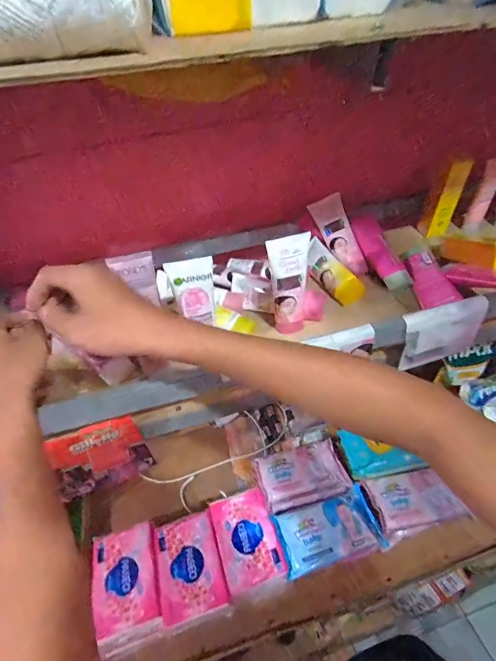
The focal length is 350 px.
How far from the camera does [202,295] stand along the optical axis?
1.475ft

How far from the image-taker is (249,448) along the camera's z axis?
2.770 ft

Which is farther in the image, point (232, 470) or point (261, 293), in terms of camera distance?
point (232, 470)

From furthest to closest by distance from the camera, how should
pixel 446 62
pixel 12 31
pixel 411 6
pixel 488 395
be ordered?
pixel 488 395, pixel 446 62, pixel 411 6, pixel 12 31

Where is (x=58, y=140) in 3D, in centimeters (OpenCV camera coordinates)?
(-30.6, -30.6, 56.3)

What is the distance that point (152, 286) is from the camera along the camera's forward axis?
0.48 m

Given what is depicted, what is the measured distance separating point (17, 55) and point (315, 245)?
0.49 metres

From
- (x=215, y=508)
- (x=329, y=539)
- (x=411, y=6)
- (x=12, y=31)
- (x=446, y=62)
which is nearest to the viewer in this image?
(x=12, y=31)

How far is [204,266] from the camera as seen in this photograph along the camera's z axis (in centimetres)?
43.5

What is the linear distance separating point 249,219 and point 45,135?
0.36 metres

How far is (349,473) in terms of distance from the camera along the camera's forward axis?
2.276 ft

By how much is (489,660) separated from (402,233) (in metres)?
1.32

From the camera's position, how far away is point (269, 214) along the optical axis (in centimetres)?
68.0

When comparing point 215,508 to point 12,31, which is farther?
point 215,508

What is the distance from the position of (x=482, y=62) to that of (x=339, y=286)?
337 millimetres

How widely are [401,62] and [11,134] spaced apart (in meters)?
0.61

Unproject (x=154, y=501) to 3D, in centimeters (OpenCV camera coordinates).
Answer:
(-22.0, 40.1, 80.7)

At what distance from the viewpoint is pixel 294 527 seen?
24.32 inches

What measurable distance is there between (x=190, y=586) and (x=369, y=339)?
51.3 cm

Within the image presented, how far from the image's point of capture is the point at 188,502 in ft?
2.54

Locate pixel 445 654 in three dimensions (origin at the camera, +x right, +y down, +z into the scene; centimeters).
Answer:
(62.7, 102.9, 109.2)

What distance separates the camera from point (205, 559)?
60.8 centimetres

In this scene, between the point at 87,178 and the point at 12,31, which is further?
the point at 87,178
